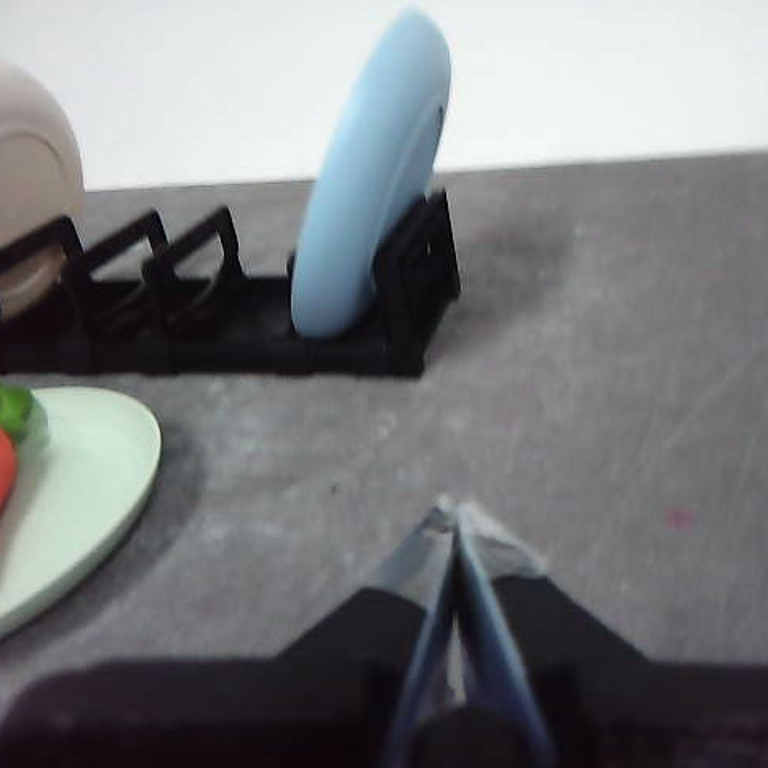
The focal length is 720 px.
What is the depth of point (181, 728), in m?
0.052
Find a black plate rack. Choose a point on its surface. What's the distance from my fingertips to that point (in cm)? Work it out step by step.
Where the fingertips would meet: at (457, 520), depth ≈ 13.4 cm
Black plate rack: at (165, 320), depth ≈ 46.2 cm
Forward = object depth - fingertip depth = 46.2 - 13.4 = 32.8 cm
Right of the fingertips ≈ -18.6 cm
Down from the fingertips ≈ -6.5 cm
Total distance = sqrt(forward^2 + right^2 + down^2) = sqrt(32.8^2 + (-18.6)^2 + (-6.5)^2) = 38.3 cm
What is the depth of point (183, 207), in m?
0.785
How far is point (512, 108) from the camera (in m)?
0.734
